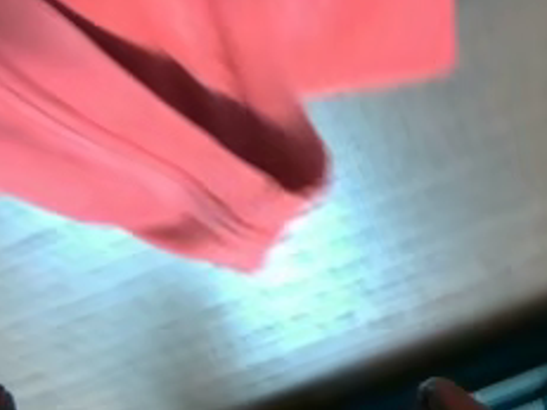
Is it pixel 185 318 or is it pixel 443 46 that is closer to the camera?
pixel 443 46

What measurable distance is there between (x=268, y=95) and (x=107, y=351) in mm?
93

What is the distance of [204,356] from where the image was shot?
0.24 m

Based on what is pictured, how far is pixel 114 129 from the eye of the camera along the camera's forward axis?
0.634ft

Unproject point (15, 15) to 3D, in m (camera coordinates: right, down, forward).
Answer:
(-0.061, -0.045, 0.174)

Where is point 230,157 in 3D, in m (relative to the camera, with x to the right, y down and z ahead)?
(-0.012, -0.013, 0.207)

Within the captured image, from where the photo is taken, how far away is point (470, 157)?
22.6cm

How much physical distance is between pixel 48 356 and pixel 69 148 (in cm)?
7.1

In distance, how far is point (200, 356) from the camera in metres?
0.24

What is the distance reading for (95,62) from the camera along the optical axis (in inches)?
7.21

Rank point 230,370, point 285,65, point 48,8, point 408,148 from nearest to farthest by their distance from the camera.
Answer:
point 48,8
point 285,65
point 408,148
point 230,370

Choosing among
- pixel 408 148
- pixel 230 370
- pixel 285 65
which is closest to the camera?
pixel 285 65

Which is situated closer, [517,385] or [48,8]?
[48,8]

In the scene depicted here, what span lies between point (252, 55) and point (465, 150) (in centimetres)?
7.1

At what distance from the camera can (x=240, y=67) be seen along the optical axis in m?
0.19

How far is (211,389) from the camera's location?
0.814 feet

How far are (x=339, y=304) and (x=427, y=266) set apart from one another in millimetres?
29

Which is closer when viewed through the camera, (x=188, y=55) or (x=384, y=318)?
(x=188, y=55)

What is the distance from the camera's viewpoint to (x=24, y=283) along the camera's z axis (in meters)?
0.21

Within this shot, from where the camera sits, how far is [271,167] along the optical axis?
0.21 meters

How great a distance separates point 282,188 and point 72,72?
0.07 metres

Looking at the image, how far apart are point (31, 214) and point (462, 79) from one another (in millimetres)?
123

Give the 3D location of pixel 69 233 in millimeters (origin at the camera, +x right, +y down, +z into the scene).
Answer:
(-57, 8, 210)
